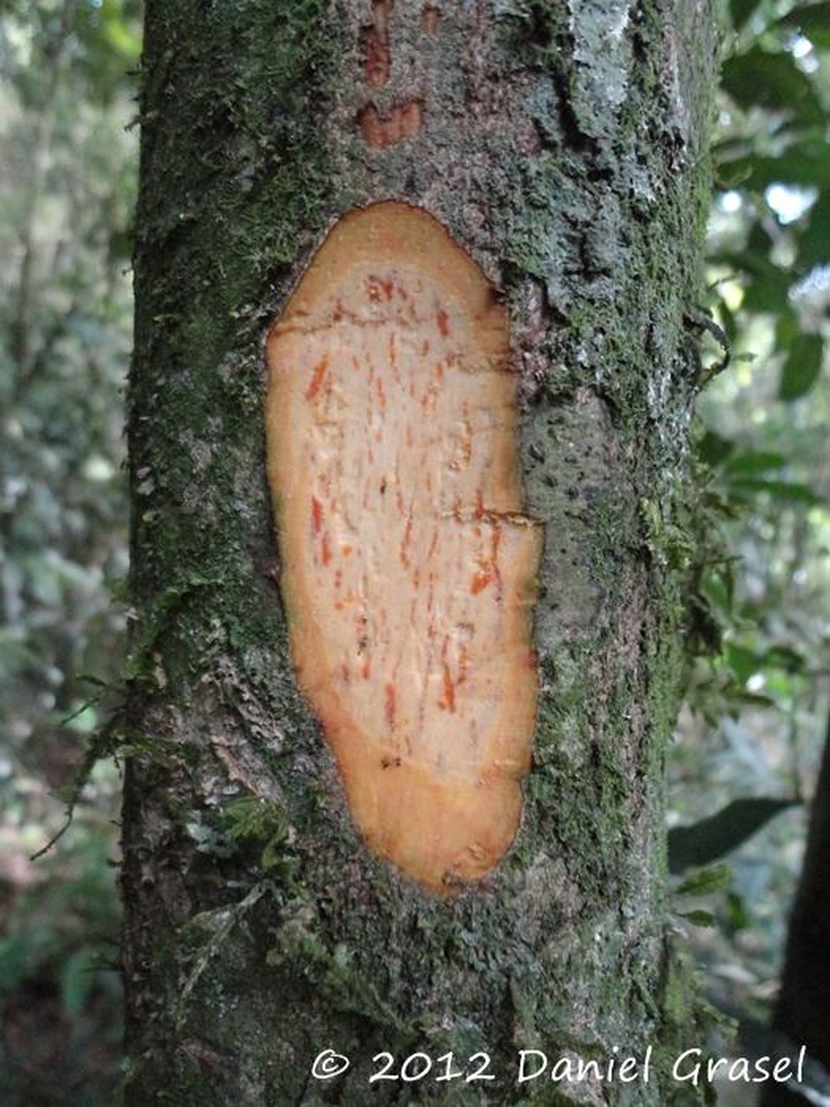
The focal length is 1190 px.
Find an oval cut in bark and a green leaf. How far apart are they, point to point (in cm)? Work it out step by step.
Oval cut in bark: at (405, 540), depth ≈ 26.1 cm
Green leaf: at (720, 834), depth ≈ 42.7 cm
Gap across the image ≈ 15.2 cm
Depth gap = 42.7 − 26.1 = 16.6 cm
Distance = √(gap across the image² + depth gap²) = √(15.2² + 16.6²) = 22.5 cm
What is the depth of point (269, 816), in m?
0.26
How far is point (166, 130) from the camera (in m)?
0.28
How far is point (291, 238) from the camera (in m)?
0.26
